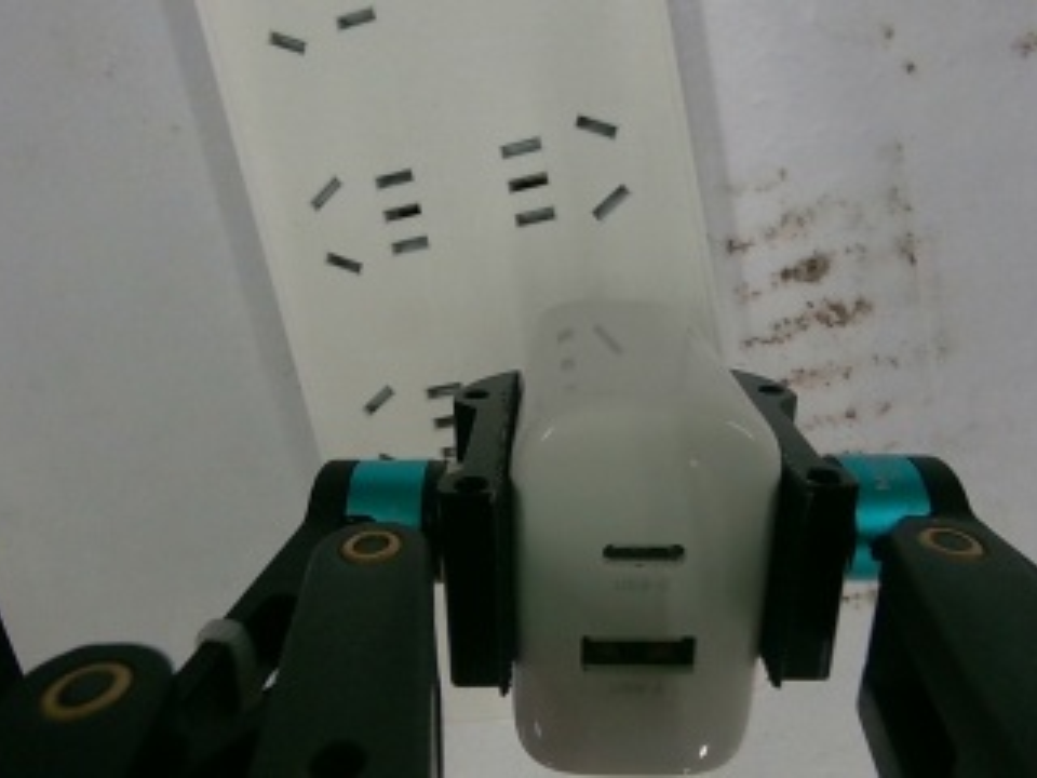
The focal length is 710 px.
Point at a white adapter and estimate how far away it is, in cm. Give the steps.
Location: (646, 445)
Edge pixels: (516, 538), (769, 538)
Apparent size = 769 − 516 = 253 px
Real size ≈ 2.9 cm
Depth = focal length × real size / apparent size = 710 × 2.9 / 253 = 8.1 cm
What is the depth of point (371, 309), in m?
0.14
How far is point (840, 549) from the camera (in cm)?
7.7
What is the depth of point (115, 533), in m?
0.20
